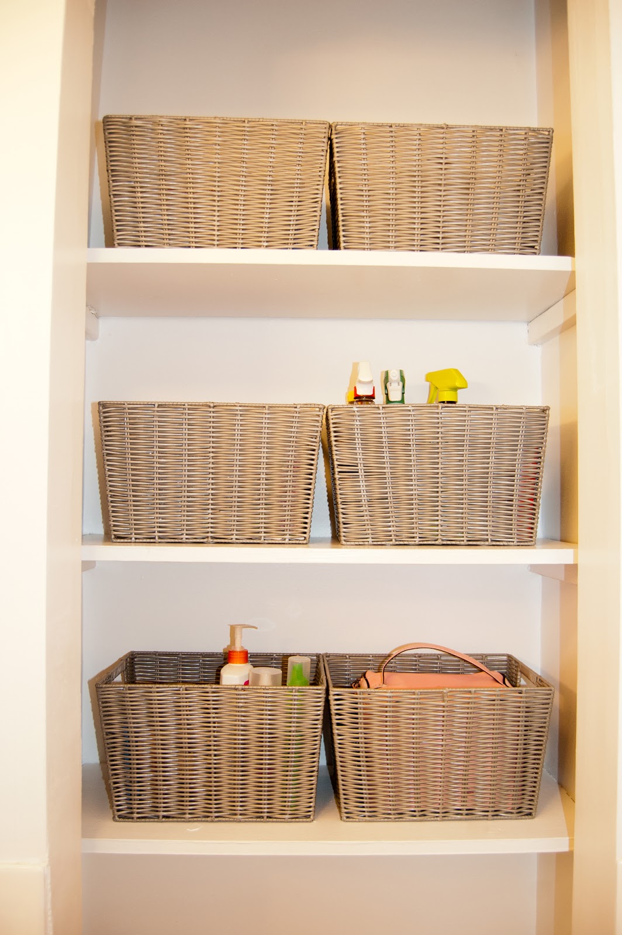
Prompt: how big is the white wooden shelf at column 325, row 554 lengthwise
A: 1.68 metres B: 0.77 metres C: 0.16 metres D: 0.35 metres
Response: B

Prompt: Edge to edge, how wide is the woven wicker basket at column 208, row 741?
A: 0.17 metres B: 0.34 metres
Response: B

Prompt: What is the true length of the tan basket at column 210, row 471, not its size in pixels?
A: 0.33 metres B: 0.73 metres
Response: A

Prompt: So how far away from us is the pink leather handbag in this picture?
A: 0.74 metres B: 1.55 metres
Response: B

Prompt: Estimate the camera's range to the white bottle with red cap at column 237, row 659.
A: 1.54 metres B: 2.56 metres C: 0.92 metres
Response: A

